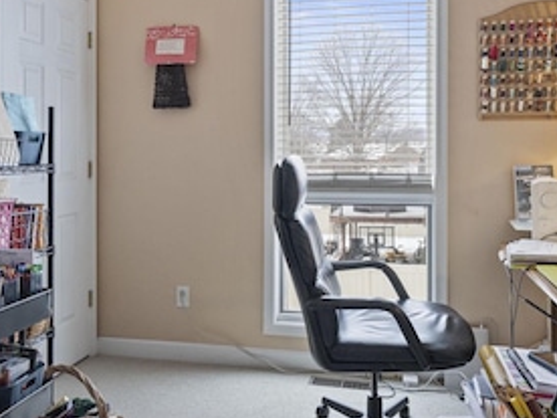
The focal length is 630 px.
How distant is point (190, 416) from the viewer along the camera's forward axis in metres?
2.87

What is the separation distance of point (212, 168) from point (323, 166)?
23.7 inches

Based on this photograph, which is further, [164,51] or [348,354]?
[164,51]

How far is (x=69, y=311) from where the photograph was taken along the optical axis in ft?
11.0

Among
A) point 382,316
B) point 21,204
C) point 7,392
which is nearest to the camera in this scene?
point 7,392

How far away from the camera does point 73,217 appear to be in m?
3.35

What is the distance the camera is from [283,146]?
3.37m

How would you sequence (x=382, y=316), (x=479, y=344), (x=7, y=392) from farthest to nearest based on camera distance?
1. (x=479, y=344)
2. (x=382, y=316)
3. (x=7, y=392)

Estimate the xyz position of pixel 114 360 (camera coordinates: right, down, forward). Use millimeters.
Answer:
(-914, 822, 3560)

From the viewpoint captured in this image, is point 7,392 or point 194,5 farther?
point 194,5

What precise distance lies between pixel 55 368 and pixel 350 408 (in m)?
1.24

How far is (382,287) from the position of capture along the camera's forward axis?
3.44m

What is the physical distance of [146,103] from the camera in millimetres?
3455

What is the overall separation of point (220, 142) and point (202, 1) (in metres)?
0.78

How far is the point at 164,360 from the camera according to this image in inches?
141

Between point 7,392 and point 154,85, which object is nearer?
point 7,392

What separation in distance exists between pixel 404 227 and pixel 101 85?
183cm

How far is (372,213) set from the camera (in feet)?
11.0

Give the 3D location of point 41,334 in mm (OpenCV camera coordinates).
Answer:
(-830, 429, 2229)

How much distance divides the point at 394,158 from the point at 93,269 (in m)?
1.76

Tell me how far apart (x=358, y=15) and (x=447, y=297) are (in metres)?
1.50

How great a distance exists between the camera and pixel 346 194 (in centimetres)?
334

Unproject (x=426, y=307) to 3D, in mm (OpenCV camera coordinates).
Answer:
(622, 407, 2765)
